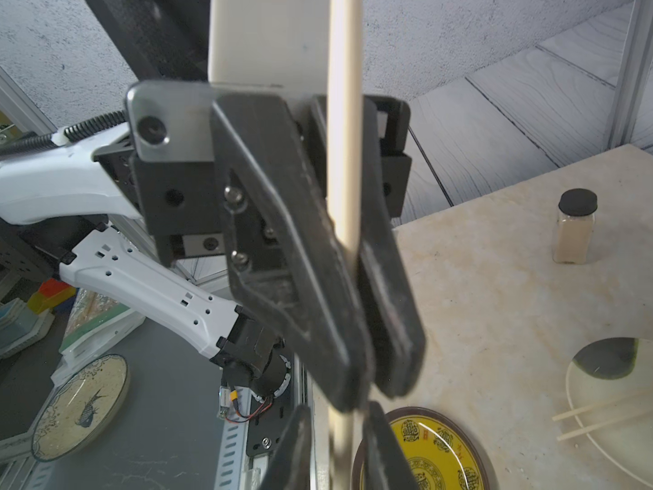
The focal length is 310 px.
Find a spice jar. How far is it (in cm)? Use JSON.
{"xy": [576, 218], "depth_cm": 41.5}
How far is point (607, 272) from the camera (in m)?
0.443
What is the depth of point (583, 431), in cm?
32.9
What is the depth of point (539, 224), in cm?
53.6
